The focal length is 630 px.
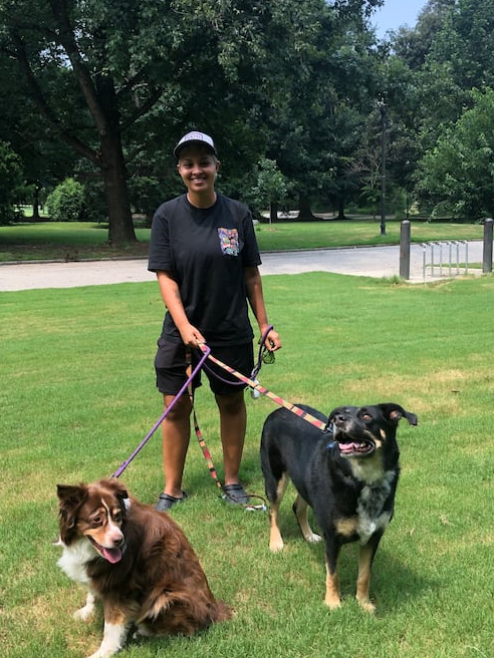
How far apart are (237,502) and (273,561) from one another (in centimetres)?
78

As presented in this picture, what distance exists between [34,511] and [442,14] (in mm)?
73504

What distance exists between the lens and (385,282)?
15799mm

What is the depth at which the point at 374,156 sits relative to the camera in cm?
5367

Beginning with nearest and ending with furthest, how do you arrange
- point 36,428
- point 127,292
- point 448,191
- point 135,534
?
point 135,534 → point 36,428 → point 127,292 → point 448,191

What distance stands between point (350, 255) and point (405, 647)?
73.2 ft

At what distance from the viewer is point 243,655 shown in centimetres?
280

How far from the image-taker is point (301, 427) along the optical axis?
11.9 ft

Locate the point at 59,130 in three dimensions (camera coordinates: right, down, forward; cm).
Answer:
(-726, -768, 2473)

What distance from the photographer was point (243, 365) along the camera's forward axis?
4.39 m

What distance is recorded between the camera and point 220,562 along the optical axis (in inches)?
141

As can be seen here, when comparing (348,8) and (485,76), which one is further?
(485,76)

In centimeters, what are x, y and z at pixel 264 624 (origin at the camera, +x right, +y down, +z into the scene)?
(9, 144, 304)

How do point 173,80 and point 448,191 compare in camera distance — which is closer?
point 173,80

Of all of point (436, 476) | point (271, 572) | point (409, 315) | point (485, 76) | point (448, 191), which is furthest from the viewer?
point (485, 76)

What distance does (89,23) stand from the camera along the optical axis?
19963 mm

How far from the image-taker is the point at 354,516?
3018 mm

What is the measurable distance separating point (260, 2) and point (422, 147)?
3698 centimetres

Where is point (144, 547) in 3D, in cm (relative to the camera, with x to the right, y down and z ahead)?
(-47, 101, 288)

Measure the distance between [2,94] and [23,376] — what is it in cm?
2059

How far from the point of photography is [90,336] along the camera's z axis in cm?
972

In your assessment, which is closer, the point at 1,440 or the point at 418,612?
the point at 418,612

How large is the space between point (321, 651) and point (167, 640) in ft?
2.34
